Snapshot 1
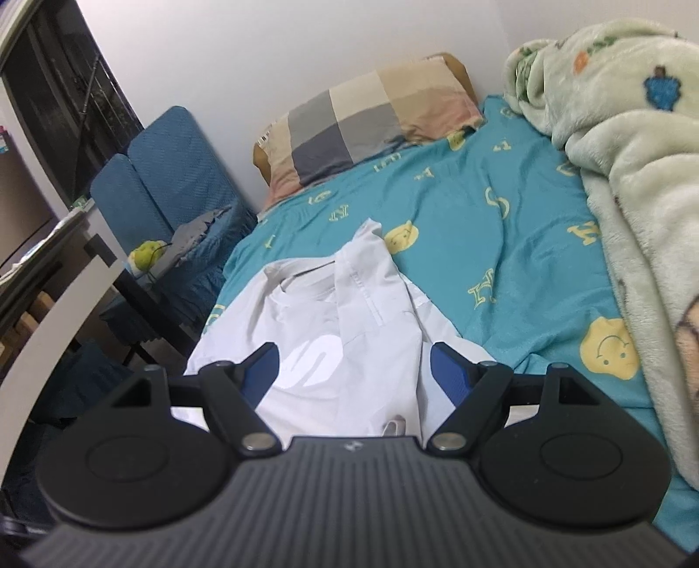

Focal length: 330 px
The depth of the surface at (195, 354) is 0.546 meters.
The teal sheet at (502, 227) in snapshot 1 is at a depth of 0.429 meters.
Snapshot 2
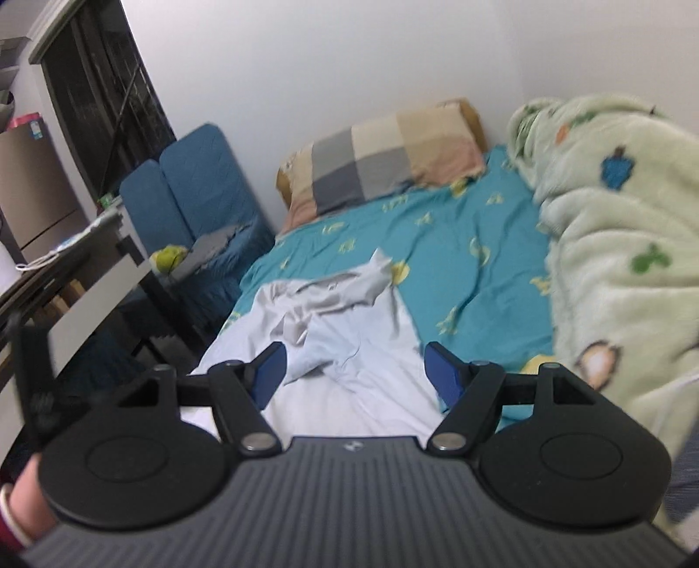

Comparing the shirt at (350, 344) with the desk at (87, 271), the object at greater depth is the desk.
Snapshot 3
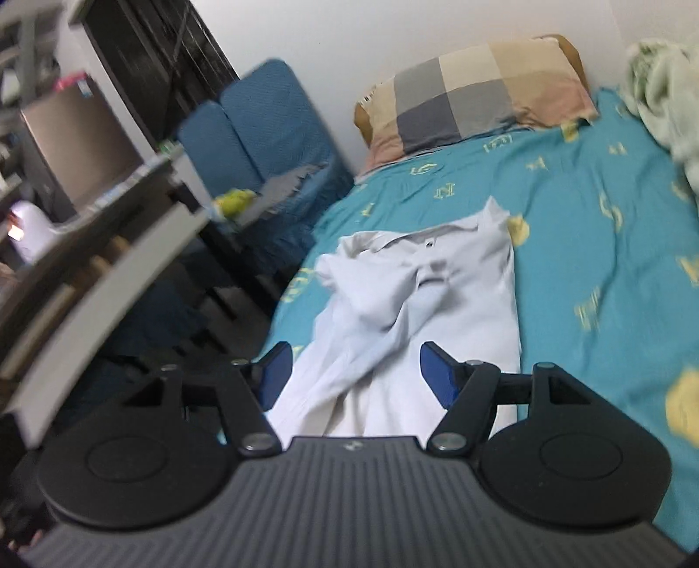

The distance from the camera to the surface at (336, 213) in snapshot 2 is 1.023 meters.
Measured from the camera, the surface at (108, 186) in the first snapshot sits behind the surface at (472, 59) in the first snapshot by 0.155 meters.
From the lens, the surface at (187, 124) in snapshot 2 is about 1.297 meters away.
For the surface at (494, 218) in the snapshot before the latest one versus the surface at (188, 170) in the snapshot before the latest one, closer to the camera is the surface at (494, 218) in the snapshot before the latest one.
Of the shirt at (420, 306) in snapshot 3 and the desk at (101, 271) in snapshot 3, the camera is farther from the desk.
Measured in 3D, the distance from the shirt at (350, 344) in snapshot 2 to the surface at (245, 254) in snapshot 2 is 0.840 meters.
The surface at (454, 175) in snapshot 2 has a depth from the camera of 0.917 meters.
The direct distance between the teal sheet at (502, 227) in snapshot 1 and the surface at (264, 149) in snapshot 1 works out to 0.953 meters.
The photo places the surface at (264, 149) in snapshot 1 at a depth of 1.108 meters.
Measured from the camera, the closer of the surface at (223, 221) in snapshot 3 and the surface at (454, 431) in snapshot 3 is the surface at (454, 431) in snapshot 3.
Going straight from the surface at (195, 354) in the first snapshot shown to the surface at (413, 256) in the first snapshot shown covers 0.432 meters.
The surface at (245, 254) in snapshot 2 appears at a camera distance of 1.174 meters.
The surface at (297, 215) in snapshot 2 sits 1.110 meters from the camera.
